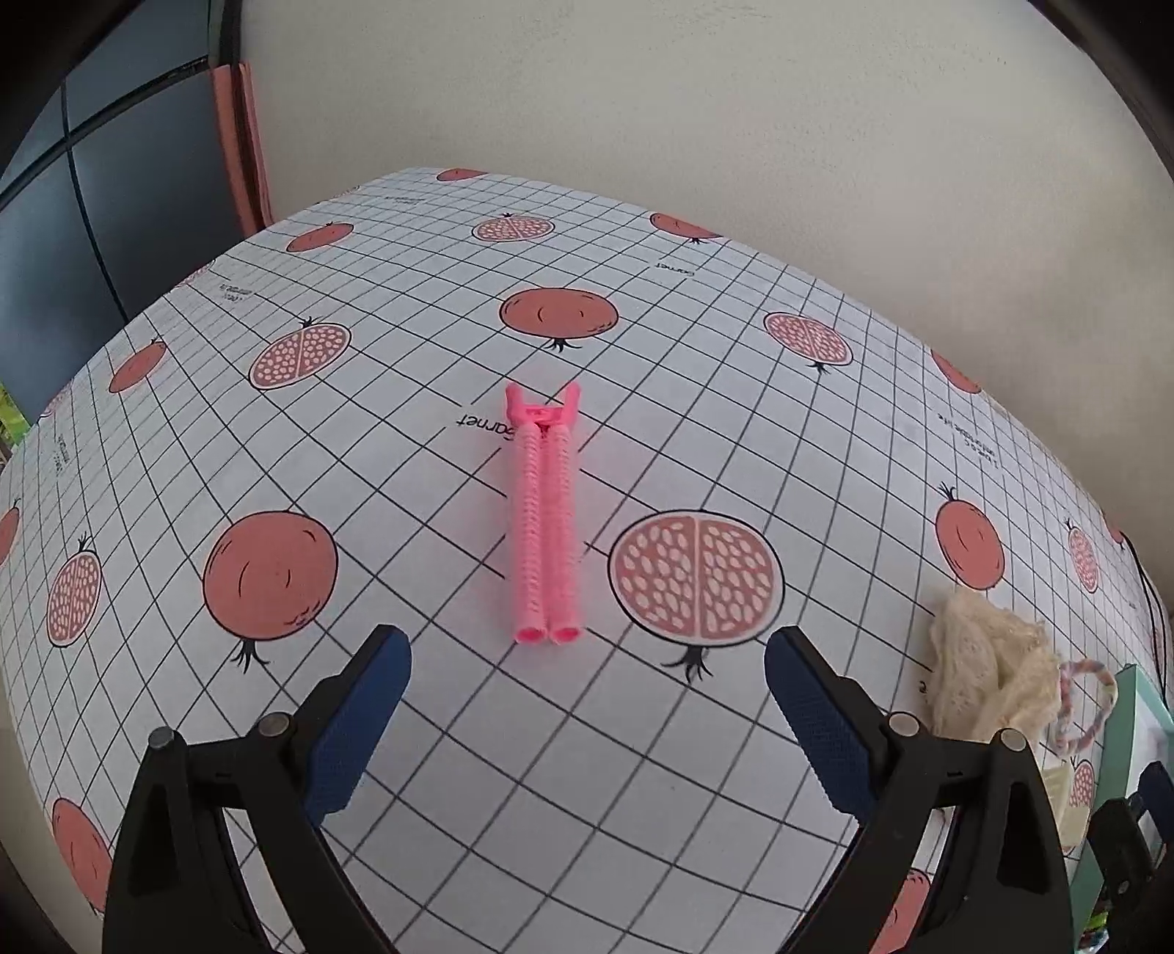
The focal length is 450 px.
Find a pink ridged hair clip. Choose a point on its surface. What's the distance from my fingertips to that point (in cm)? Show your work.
Where the fingertips would meet: pixel (584, 622), depth ≈ 13.1 cm
Pink ridged hair clip: pixel (544, 516), depth ≈ 15.2 cm
Forward = object depth - fingertip depth = 15.2 - 13.1 = 2.1 cm
Right of the fingertips ≈ -1.4 cm
Down from the fingertips ≈ -3.1 cm
Total distance = √(forward² + right² + down²) = √(2.1² + (-1.4)² + (-3.1)²) = 4.0 cm
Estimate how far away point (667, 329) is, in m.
0.26
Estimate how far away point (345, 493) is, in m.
0.18
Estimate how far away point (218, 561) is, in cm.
15.0
